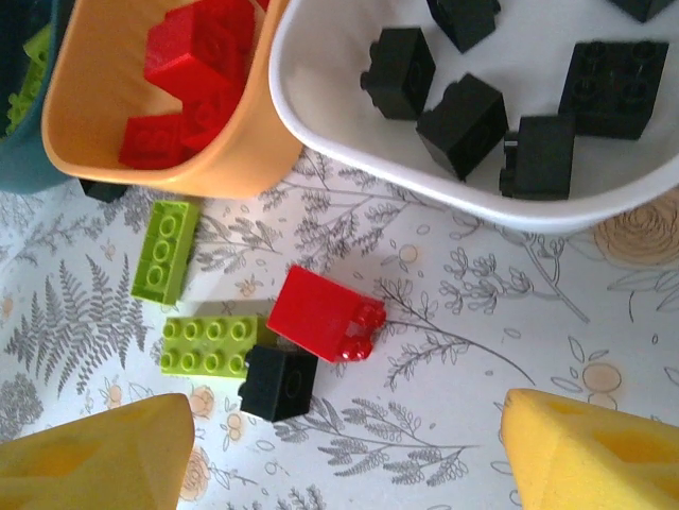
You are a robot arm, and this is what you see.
Looking through the wrist camera, on which side of the gripper would you find the narrow lime brick at x=163, y=260: left or right?

left

Which border of the image, left or right, is farther from the orange tub at x=100, y=89?

right

